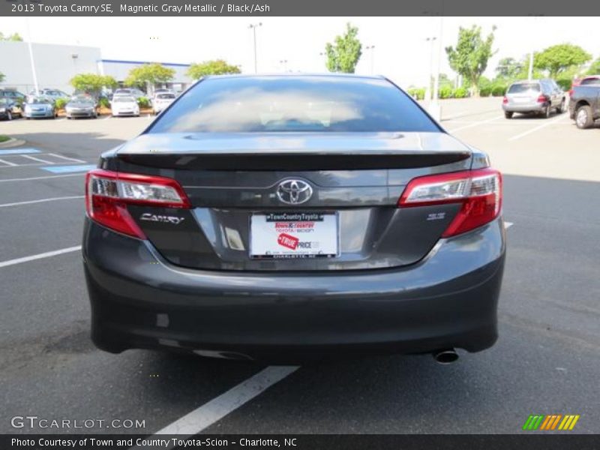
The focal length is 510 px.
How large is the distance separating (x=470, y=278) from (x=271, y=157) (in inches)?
38.2

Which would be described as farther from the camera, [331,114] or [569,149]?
[569,149]

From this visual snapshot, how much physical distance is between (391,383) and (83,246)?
5.59 ft

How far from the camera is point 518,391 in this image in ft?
8.77

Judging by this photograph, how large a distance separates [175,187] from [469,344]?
142cm

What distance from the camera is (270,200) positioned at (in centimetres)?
206

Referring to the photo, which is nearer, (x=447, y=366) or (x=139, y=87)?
(x=447, y=366)

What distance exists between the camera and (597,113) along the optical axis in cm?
1761

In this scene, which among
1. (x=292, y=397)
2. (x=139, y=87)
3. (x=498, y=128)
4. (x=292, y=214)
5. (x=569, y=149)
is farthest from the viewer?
(x=139, y=87)

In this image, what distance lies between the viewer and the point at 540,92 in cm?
2302

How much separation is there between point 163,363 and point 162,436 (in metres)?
0.65

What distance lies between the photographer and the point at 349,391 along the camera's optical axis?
2674 mm

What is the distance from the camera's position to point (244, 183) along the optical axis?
6.79 ft

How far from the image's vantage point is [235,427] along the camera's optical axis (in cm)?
238

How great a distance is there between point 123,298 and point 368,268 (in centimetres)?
104

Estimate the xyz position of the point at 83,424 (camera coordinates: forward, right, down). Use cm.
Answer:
(241, -102, 93)

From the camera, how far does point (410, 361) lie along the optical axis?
2.98 m

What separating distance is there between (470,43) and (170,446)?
6591 centimetres

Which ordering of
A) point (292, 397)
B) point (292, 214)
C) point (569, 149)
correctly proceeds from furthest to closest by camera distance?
point (569, 149)
point (292, 397)
point (292, 214)

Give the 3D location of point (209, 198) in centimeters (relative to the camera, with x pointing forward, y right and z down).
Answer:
(209, -37, -11)

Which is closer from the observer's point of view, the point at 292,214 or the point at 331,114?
the point at 292,214

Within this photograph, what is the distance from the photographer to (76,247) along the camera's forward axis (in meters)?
5.16

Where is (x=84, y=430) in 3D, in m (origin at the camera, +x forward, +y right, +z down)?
(2.37, -1.00, 0.95)
